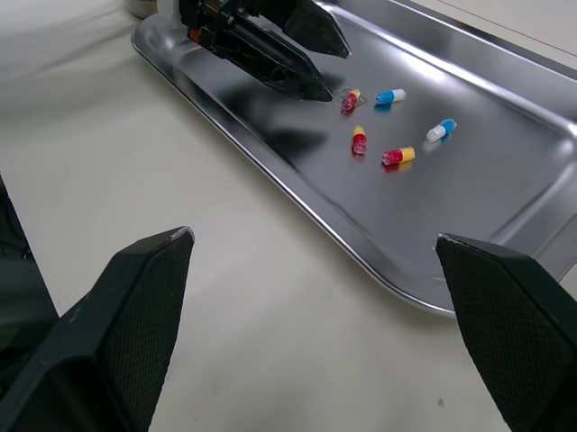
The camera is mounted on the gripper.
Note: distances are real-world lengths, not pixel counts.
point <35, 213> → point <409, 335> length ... 0.20 m
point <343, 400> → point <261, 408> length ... 0.03 m
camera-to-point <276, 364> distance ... 0.14 m
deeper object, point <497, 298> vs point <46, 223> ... point <46, 223>
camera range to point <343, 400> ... 0.13 m
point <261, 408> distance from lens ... 0.13 m
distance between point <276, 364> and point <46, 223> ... 0.14 m
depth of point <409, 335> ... 0.15 m
